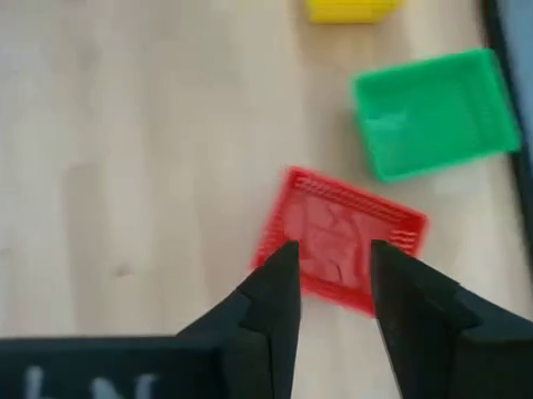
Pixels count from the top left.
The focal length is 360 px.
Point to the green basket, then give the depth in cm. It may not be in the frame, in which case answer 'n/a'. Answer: column 433, row 111, 42.2 cm
